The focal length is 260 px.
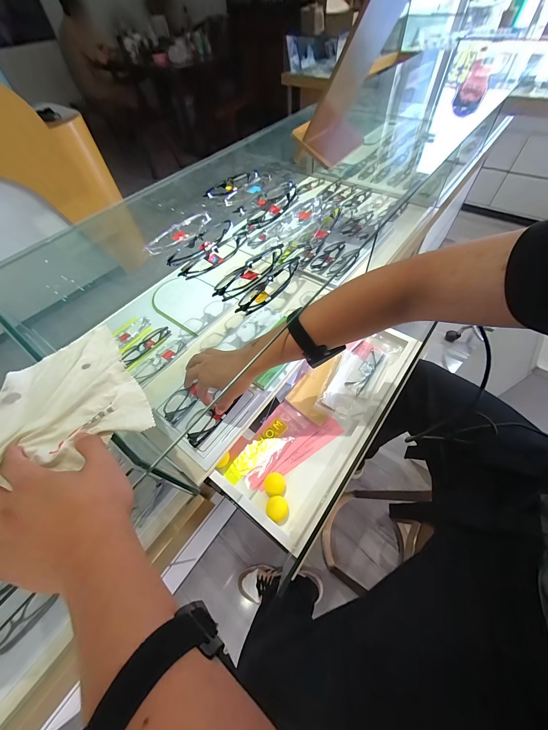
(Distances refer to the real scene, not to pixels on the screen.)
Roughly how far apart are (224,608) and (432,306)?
1081 millimetres

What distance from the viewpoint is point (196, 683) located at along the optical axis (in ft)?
0.462

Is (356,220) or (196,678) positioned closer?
(196,678)

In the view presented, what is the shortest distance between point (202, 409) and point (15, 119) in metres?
1.635

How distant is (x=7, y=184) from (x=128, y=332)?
1.315 meters

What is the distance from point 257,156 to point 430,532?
1373mm

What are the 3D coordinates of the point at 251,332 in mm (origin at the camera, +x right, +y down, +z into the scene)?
(-54, -78, 636)

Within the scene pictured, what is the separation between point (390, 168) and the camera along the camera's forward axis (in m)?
1.122

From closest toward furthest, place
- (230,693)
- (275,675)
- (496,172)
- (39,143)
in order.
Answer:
1. (230,693)
2. (275,675)
3. (39,143)
4. (496,172)

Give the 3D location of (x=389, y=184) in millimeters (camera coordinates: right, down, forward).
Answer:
(459, -721, 1047)

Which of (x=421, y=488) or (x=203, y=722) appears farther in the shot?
(x=421, y=488)

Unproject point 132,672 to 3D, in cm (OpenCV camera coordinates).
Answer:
(-7.9, 17.2, 14.7)

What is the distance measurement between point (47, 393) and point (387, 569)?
1121 millimetres

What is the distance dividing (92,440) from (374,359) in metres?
0.568

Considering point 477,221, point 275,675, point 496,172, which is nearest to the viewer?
point 275,675

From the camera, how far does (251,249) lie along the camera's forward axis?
0.832 meters

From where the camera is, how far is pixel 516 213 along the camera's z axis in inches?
79.62

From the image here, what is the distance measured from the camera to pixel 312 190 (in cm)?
103.3

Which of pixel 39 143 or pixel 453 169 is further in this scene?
pixel 39 143

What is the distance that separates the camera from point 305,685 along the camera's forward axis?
1.247 feet

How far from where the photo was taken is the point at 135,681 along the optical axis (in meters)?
0.146

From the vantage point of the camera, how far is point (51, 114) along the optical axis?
1.309 meters

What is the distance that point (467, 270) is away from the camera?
0.264m
